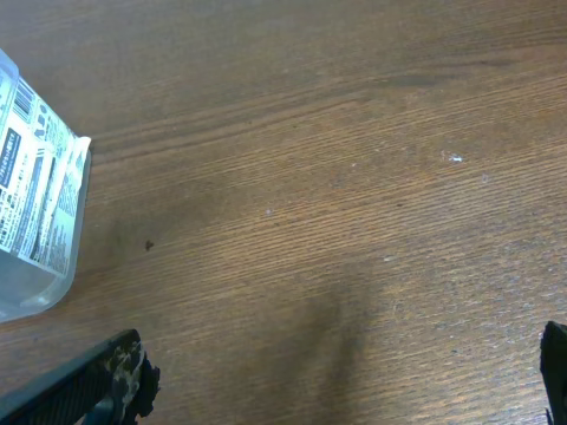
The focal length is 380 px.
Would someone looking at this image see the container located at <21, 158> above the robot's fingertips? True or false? True.
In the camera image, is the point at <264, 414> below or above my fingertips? Below.
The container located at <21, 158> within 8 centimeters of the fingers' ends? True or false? False.
